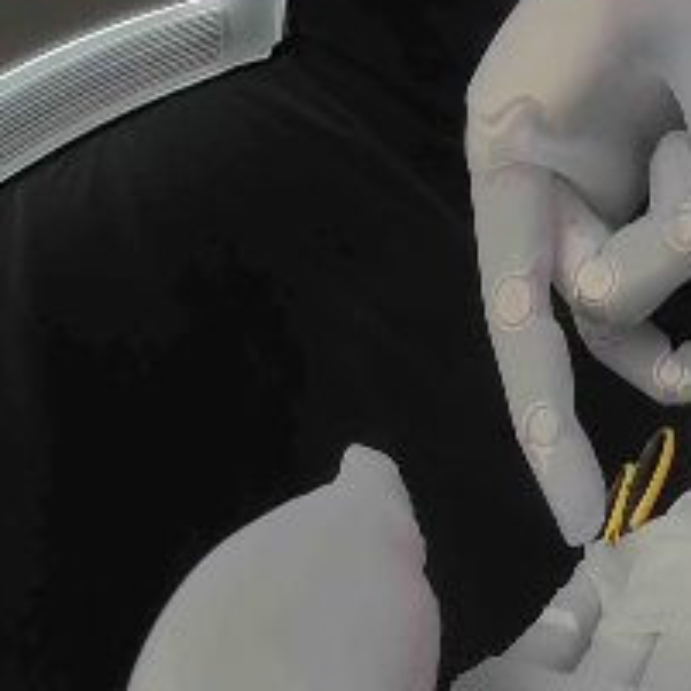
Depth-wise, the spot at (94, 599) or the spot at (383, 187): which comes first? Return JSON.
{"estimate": "spot at (94, 599)"}
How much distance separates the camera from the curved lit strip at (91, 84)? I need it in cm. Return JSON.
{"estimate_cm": 118.6}
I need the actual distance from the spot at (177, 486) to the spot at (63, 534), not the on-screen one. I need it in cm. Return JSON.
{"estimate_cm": 21.3}
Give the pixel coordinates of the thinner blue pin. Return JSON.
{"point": null}
